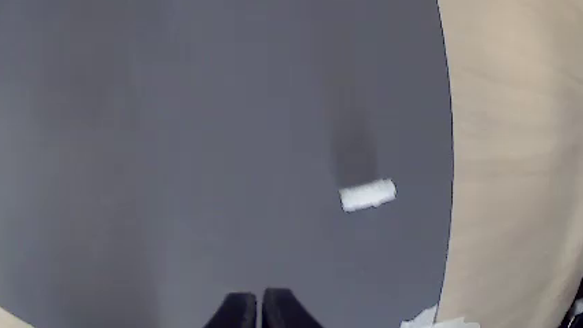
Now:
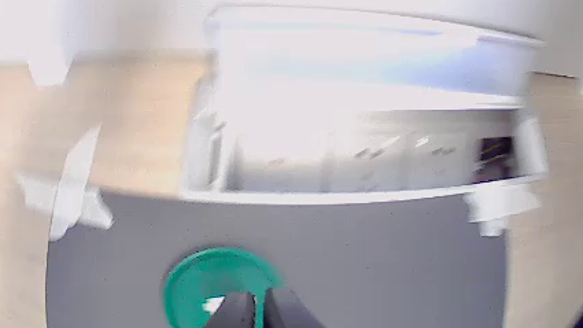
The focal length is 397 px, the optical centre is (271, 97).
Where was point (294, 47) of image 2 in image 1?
out of view
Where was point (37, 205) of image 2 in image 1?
out of view
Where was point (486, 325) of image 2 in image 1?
[417, 25]
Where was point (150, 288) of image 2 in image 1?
out of view
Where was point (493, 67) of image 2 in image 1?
out of view
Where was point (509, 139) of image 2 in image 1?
out of view
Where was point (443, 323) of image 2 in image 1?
out of view
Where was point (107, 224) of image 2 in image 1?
out of view
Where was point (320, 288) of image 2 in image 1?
out of view
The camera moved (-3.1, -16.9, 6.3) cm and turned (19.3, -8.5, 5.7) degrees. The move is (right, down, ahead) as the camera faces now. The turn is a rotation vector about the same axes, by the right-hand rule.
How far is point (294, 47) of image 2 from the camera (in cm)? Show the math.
Same point in image 1: out of view, so can't triangulate
Depth by eye: about 31.1 cm
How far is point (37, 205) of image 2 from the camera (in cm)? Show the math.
Same point in image 1: out of view, so can't triangulate
Depth by eye: about 27.6 cm
